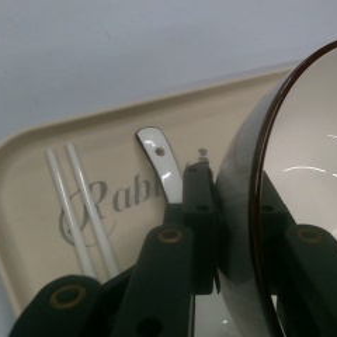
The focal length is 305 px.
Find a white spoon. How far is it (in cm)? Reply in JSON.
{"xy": [159, 163], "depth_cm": 18.4}
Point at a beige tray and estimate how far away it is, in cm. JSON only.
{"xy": [20, 174], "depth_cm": 15.2}
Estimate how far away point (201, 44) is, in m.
0.23
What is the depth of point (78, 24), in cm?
19.0
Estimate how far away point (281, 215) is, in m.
0.07
